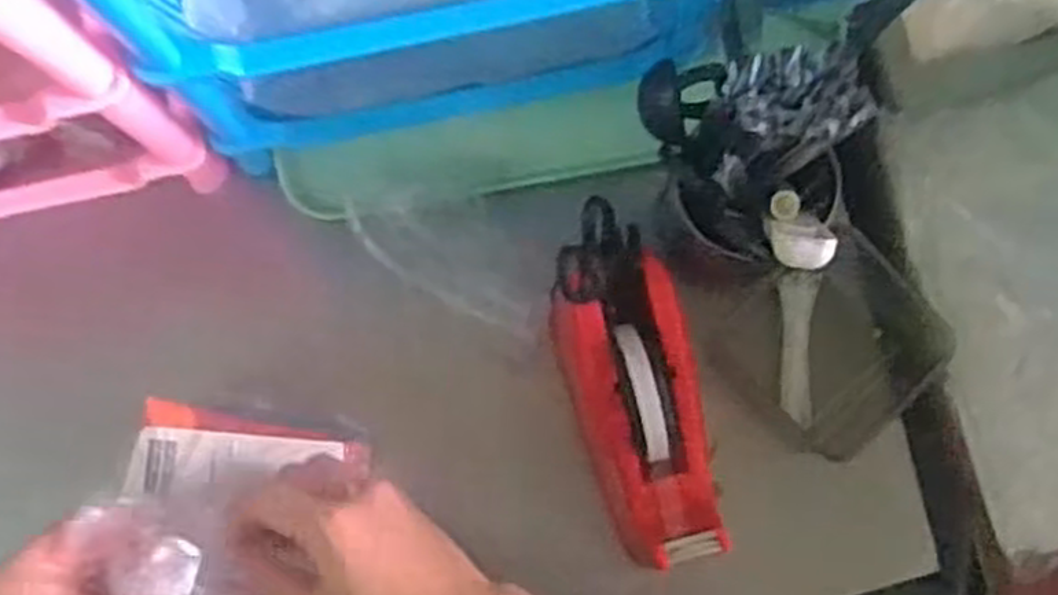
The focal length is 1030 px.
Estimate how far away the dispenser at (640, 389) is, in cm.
63.8
